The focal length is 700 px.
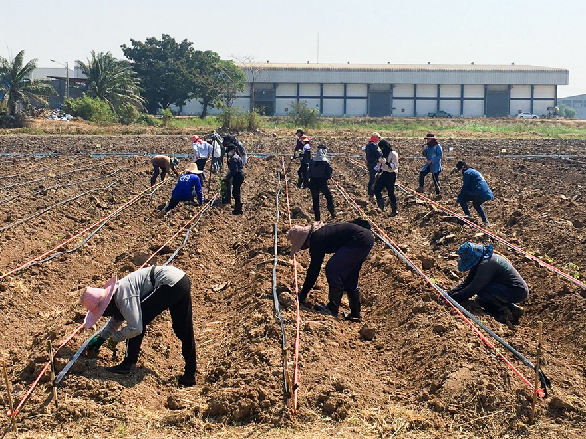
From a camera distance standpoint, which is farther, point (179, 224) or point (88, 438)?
point (179, 224)

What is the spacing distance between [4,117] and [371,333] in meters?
38.7

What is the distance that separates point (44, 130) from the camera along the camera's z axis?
127 feet

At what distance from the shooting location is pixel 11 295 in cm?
828

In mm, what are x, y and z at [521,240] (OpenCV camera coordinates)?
(3732, 347, 11347)

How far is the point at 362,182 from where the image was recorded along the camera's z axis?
18953 millimetres

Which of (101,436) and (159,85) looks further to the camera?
(159,85)

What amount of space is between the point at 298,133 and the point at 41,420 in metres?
10.6

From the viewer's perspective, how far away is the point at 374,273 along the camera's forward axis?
9.43 meters

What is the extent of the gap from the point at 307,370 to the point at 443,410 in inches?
46.5

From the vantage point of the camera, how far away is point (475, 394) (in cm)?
540

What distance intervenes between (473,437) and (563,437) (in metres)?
0.64

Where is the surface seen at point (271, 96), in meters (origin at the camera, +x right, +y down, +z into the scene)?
(-2.08, -11.70, 66.76)

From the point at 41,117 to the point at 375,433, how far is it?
1729 inches

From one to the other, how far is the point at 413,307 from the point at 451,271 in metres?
1.84

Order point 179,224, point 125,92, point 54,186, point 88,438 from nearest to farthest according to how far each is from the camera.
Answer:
point 88,438 → point 179,224 → point 54,186 → point 125,92

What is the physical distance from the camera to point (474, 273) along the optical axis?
755cm

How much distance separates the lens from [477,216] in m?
13.5

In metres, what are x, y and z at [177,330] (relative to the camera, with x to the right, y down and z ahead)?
(-0.99, 0.95, 6.03)

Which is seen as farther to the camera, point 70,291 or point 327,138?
point 327,138

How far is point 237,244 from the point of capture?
37.7ft

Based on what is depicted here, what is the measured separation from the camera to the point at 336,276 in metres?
7.22

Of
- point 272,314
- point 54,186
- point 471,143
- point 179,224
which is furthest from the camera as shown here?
point 471,143
